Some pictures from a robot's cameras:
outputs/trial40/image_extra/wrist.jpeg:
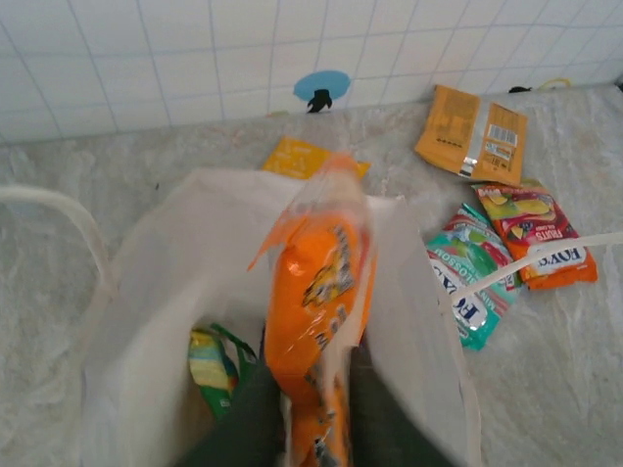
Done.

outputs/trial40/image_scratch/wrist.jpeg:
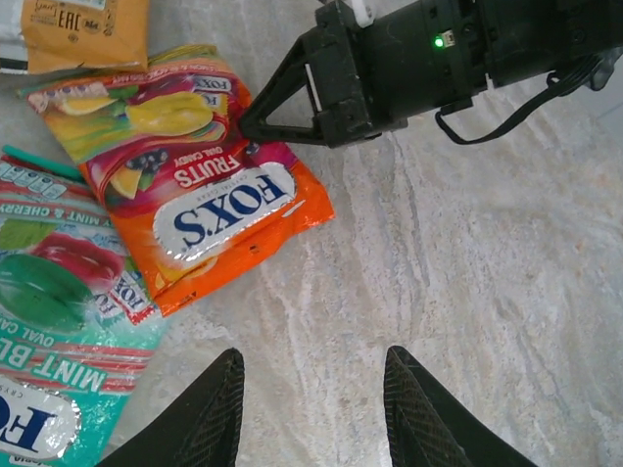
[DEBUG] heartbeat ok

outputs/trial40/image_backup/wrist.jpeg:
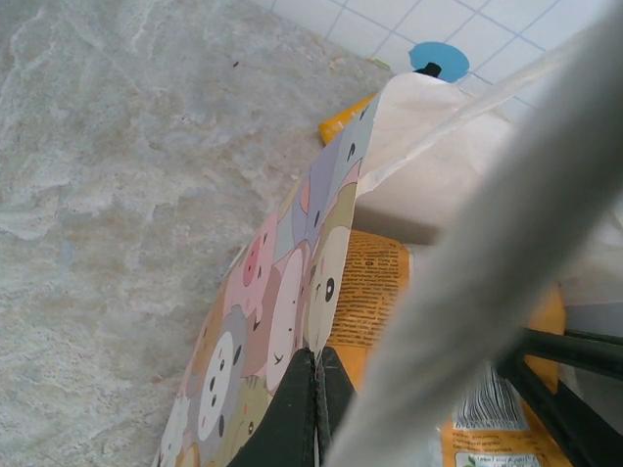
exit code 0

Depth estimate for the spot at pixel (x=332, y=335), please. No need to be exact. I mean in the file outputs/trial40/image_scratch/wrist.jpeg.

257 mm

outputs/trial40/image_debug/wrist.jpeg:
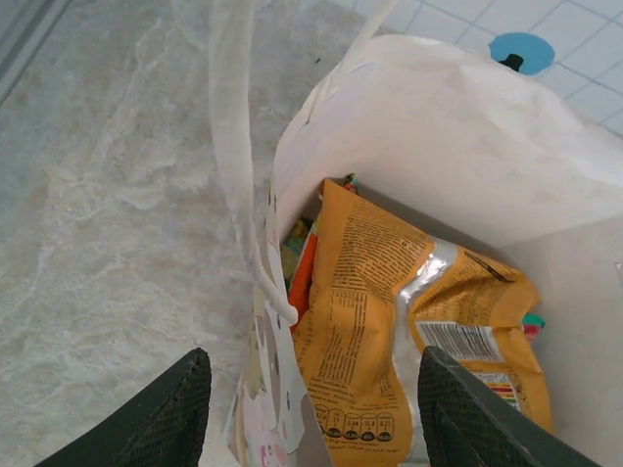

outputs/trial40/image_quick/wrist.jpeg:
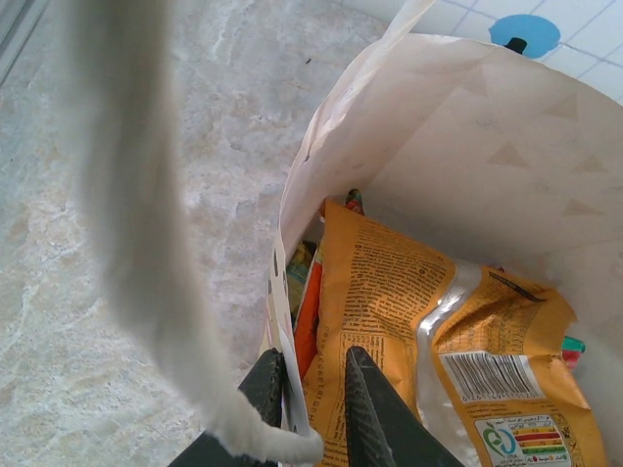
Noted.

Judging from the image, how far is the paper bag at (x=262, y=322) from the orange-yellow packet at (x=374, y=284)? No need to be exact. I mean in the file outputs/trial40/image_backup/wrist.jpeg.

51 mm

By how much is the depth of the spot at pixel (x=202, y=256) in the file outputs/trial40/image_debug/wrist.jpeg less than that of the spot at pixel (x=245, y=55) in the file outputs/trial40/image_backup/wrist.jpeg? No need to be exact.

74 mm

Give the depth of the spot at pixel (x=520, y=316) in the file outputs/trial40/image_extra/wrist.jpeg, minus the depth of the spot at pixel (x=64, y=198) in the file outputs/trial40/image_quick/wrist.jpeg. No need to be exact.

147 mm

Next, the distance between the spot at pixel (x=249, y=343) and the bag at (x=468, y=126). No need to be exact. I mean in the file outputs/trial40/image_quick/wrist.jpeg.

250 mm

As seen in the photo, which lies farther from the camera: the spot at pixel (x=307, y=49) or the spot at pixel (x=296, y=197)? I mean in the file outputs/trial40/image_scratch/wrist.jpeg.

the spot at pixel (x=296, y=197)

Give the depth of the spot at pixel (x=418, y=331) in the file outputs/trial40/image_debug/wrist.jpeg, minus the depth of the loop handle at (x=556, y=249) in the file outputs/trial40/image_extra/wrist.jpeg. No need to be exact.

-258 mm

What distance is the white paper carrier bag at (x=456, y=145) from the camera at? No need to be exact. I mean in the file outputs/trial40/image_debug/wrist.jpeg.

193 mm

